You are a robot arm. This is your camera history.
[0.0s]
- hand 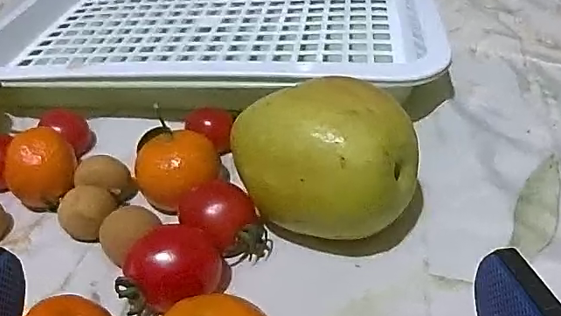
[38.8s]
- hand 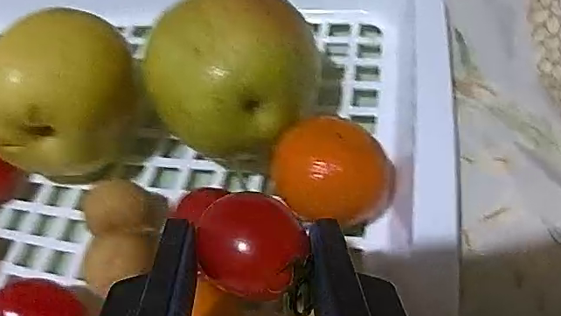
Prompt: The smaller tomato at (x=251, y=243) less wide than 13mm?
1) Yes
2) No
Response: 2

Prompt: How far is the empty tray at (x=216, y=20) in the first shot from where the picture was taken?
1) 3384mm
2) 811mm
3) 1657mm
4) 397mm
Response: 4

